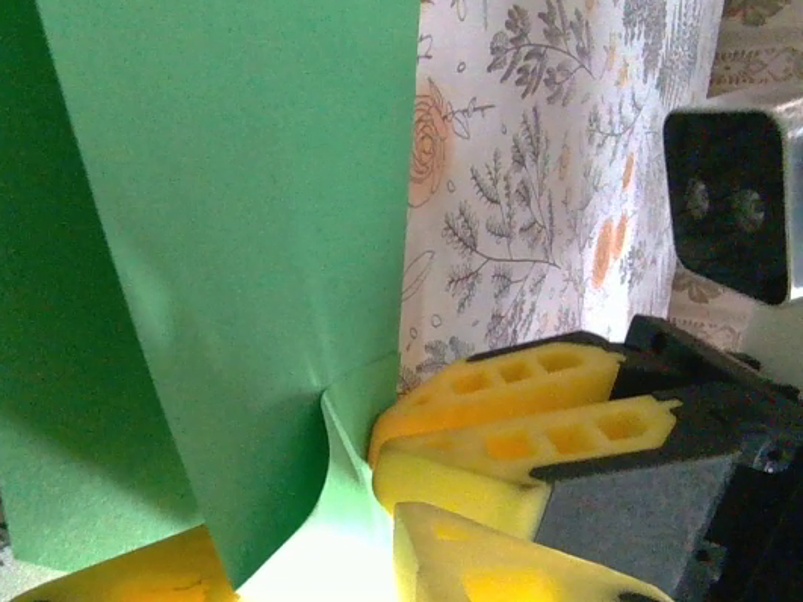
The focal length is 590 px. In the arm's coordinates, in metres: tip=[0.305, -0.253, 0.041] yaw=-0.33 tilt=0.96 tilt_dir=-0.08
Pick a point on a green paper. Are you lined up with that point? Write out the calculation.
Green paper: at (88, 465)
Spot straight below the gripper: (261, 503)
Offset right in the image ~ -0.027 m
Offset up in the image ~ 0.017 m
Image right, in the arm's axes = (cos(yaw), sin(yaw)) = (cos(-0.33), sin(-0.33)) = (0.946, -0.324)
Image up, in the arm's axes = (-sin(yaw), cos(yaw)) = (0.324, 0.946)
Move = offset right * image right + offset up * image up = -0.027 * (0.946, -0.324) + 0.017 * (0.324, 0.946) = (-0.020, 0.025) m
Goal = tip + move = (0.305, -0.253) + (-0.020, 0.025) = (0.285, -0.228) m
Length of the move = sqrt((-0.020)**2 + 0.025**2) = 0.032 m
Lined up (within 0.02 m)? 0.032 >= 0.02, so no
